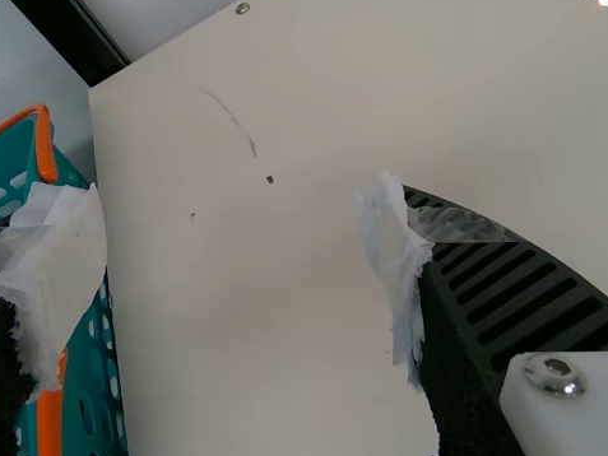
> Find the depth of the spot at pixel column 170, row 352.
Estimated at 28.6 cm.
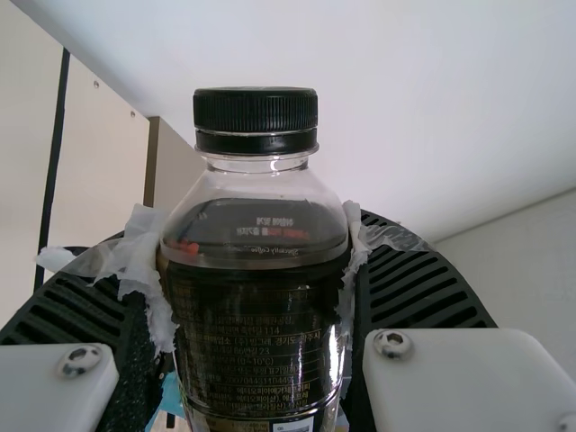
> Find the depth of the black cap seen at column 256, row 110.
Estimated at 9.3 cm.
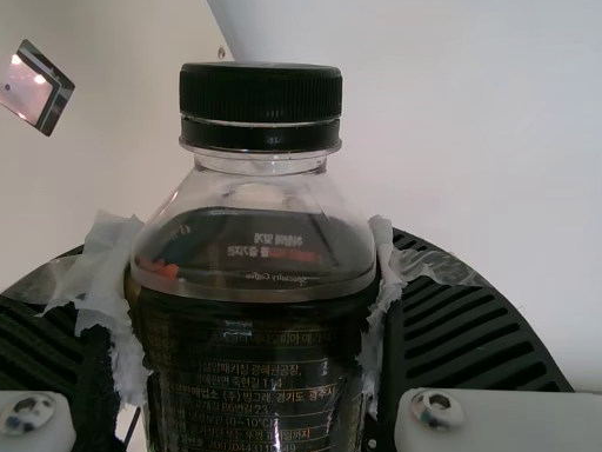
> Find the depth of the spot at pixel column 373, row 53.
Estimated at 60.0 cm.
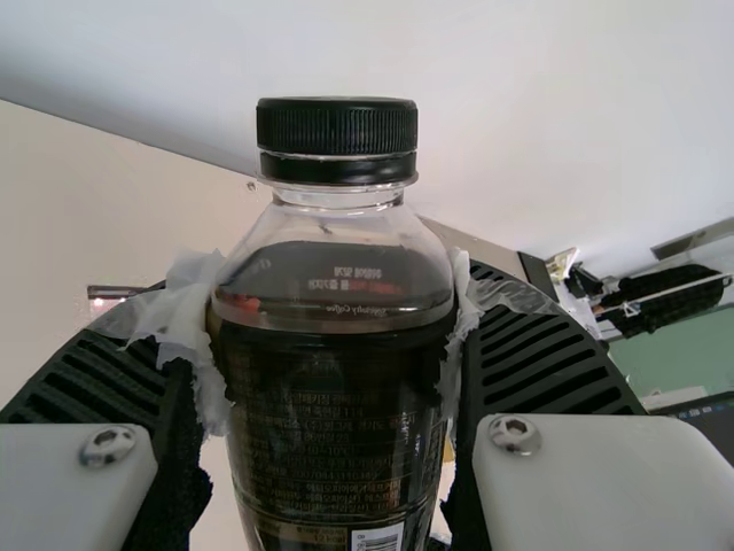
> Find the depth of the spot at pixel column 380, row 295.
Estimated at 9.2 cm.
